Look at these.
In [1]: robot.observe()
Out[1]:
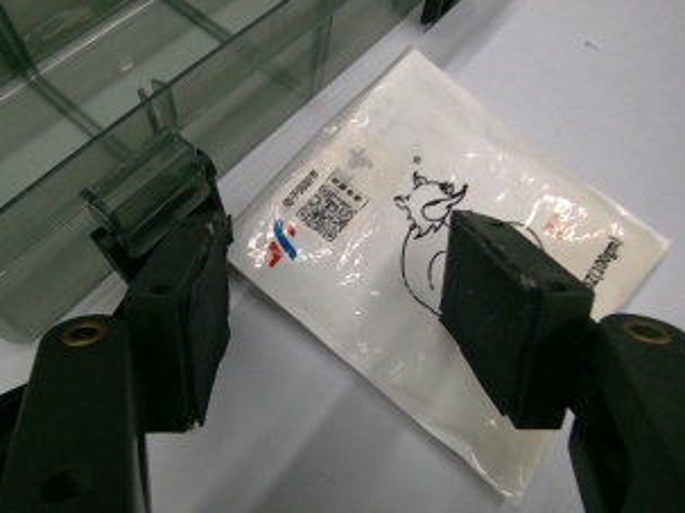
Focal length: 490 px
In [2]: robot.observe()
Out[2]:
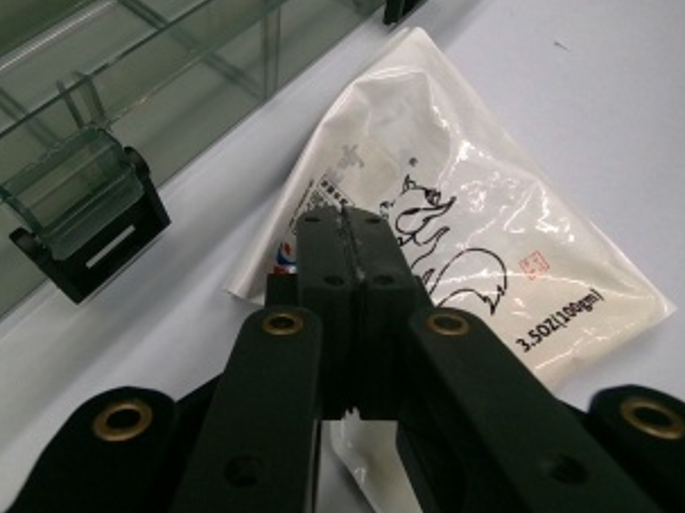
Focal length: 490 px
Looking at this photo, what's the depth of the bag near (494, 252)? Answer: 10.6 cm
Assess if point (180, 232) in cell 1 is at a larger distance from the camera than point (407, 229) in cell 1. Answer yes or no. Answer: no
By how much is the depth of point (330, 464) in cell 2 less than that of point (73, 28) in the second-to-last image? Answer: 4.2 cm
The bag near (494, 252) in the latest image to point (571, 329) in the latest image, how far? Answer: 2.2 cm
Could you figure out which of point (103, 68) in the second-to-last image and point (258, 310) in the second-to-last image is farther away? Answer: point (103, 68) in the second-to-last image
